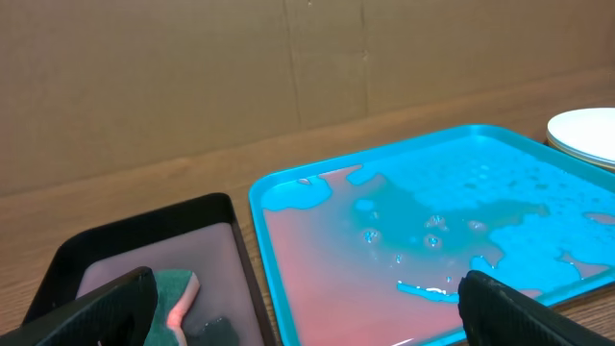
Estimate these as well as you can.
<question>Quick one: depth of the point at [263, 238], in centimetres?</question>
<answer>35.4 centimeters</answer>
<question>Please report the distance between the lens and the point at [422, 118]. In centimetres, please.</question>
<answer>59.5 centimeters</answer>
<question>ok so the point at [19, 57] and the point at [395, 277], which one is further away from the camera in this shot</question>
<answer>the point at [19, 57]</answer>
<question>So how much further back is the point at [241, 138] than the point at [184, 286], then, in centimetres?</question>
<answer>32.3 centimeters</answer>
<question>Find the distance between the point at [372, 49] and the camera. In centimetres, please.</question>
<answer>59.4 centimeters</answer>
